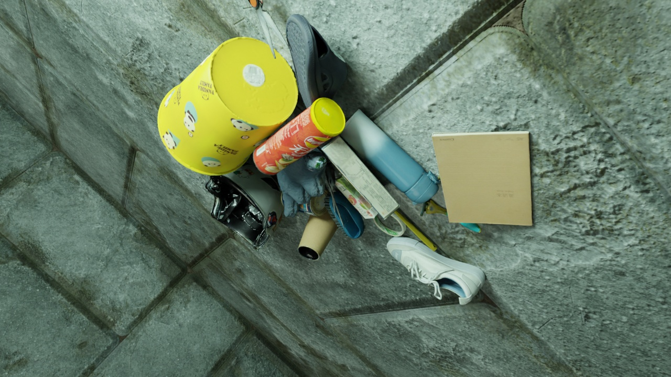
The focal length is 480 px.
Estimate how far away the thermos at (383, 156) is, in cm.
92.7
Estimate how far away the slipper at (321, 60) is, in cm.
85.9
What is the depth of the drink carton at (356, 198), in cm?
109.4
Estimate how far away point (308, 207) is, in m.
1.196
